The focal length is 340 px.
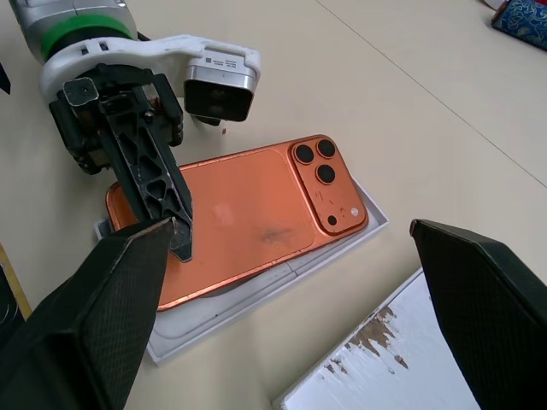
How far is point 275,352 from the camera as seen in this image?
19.4 cm

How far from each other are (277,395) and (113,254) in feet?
0.50

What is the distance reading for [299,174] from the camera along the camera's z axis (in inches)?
9.10

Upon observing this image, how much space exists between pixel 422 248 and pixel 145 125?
12.5 centimetres

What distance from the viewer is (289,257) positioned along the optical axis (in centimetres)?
20.4

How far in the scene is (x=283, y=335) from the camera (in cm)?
20.0

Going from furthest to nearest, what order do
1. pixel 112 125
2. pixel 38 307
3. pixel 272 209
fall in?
pixel 272 209 → pixel 112 125 → pixel 38 307

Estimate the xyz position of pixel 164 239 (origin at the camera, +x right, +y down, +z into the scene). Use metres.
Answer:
(-0.029, 0.010, 0.094)

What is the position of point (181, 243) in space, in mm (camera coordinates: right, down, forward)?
(-40, 18, 153)

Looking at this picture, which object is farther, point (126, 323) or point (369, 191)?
point (369, 191)

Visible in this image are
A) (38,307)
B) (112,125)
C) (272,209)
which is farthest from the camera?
(272,209)

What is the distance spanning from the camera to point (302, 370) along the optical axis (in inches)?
7.47

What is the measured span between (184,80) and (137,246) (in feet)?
0.44

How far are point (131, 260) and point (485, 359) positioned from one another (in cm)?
7.6

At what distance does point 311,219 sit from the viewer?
220 millimetres

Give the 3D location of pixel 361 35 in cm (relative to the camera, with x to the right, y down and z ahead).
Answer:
(11.1, -20.3, 40.1)

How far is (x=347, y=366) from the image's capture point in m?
0.19

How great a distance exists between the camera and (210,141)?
0.895 ft

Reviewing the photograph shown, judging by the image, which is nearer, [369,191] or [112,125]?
[112,125]

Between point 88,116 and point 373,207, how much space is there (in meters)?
0.20

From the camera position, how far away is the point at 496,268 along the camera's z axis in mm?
65

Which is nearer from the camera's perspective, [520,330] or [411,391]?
[520,330]

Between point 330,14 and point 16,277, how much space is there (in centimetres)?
42.0
